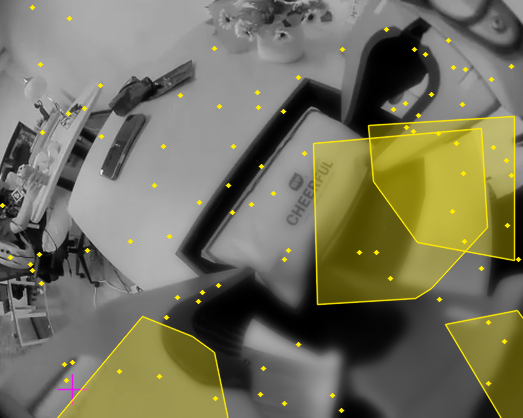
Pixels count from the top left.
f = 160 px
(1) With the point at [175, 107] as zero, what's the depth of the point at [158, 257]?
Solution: Approximately -65 mm.
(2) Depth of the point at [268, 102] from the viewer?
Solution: It's about 248 mm away.
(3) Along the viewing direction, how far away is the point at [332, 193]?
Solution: I'd say 101 mm.
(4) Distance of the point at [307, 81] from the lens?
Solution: I'd estimate 127 mm.
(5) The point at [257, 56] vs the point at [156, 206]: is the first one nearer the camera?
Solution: nope
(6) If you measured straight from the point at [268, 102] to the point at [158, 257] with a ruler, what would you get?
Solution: Roughly 317 mm.
